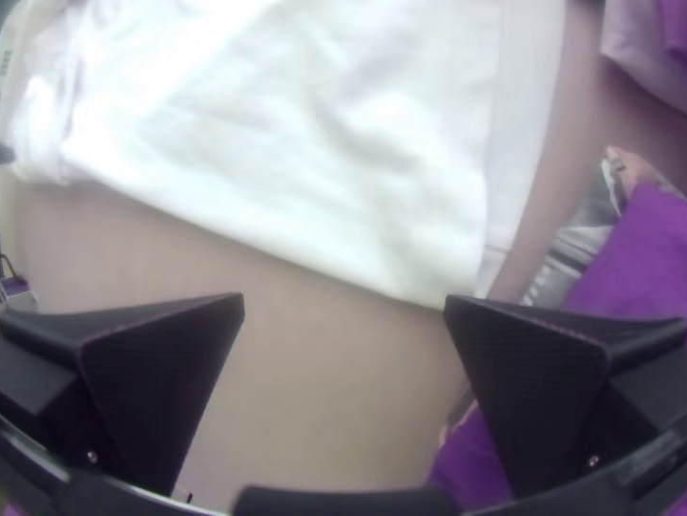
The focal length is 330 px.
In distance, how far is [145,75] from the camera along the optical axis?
183mm

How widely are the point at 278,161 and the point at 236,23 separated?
0.096m

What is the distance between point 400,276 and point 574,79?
5.13 inches

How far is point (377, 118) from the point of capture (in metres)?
0.144

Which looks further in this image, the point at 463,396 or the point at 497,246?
the point at 463,396

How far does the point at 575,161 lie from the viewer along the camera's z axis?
119mm

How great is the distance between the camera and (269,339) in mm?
195

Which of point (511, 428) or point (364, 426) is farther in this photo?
point (364, 426)

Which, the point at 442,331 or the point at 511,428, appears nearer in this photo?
the point at 511,428

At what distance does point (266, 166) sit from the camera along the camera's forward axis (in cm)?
16.6

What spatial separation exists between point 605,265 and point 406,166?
96mm

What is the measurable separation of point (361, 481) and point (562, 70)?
0.935 feet

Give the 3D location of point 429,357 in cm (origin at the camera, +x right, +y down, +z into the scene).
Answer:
(4.5, 5.4, 16.5)

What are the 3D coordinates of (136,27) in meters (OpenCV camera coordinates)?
(-0.174, -0.183, 0.179)

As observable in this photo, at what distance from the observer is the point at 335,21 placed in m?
0.138

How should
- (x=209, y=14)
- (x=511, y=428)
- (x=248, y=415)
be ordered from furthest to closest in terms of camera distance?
(x=248, y=415) > (x=209, y=14) > (x=511, y=428)

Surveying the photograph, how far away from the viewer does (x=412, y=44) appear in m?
0.130

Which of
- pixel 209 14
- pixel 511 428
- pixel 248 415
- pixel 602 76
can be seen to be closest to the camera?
pixel 511 428

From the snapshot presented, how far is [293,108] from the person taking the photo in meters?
0.155

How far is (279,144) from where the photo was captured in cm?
16.1

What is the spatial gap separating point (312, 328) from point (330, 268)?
4.0 cm

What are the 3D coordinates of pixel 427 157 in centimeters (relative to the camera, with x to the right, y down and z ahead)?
(3.9, -4.5, 14.1)

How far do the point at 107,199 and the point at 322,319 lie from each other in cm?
21.0
